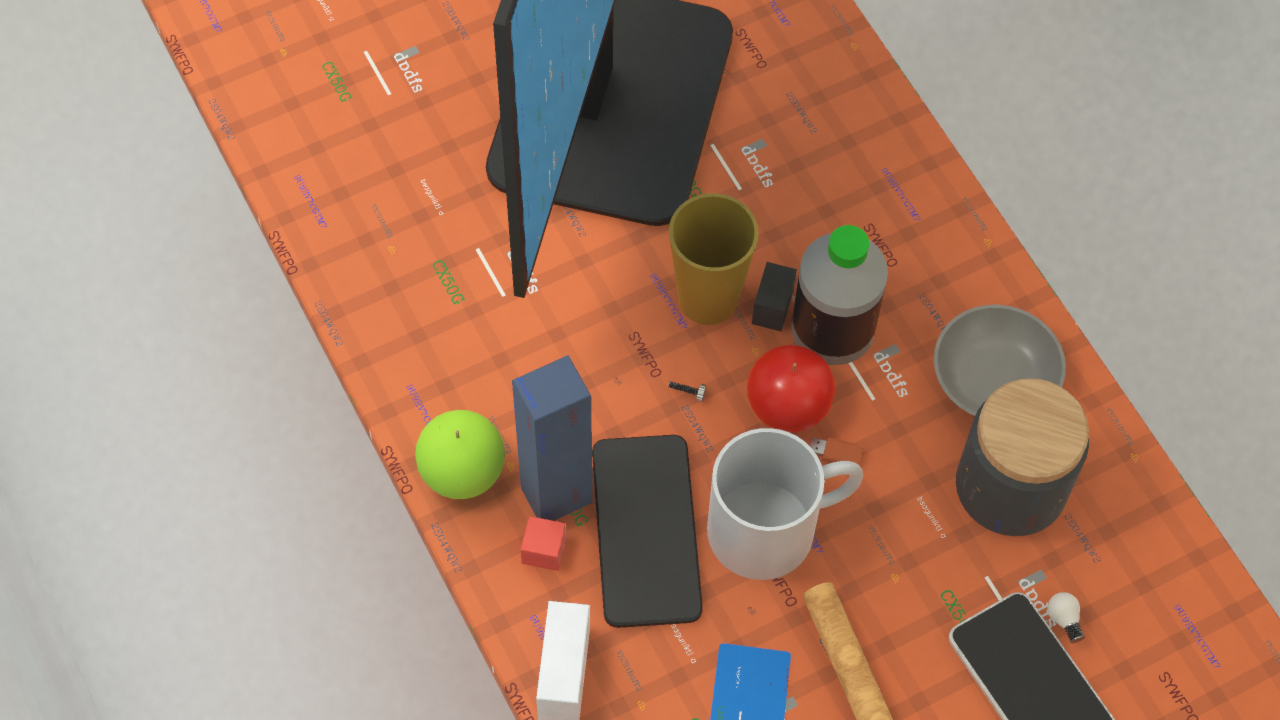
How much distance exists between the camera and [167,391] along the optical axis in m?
2.486

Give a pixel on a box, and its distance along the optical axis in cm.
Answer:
(554,439), 161.9 cm

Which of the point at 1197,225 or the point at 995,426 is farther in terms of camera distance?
the point at 1197,225

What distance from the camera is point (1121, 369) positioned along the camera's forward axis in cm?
251.3

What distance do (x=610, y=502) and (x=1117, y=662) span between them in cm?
39.9

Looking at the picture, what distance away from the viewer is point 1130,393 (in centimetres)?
250.0

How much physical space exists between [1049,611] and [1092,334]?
0.878 metres

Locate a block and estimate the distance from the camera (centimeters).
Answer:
[774,296], 179.9 centimeters

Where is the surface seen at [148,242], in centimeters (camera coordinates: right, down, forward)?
(-55.4, -13.2, 257.0)

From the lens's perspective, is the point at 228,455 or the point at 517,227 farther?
the point at 228,455

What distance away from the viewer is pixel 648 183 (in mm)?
1873

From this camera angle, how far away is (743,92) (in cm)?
192.7

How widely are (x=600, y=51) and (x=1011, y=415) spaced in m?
0.449

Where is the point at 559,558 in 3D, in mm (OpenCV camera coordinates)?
(-61, 150, 1721)

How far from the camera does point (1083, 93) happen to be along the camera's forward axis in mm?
2676

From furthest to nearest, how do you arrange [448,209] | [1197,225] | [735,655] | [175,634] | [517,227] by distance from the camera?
[1197,225]
[175,634]
[448,209]
[735,655]
[517,227]

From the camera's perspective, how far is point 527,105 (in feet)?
4.894

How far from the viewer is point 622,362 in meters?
1.810

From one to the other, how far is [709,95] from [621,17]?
0.108 meters
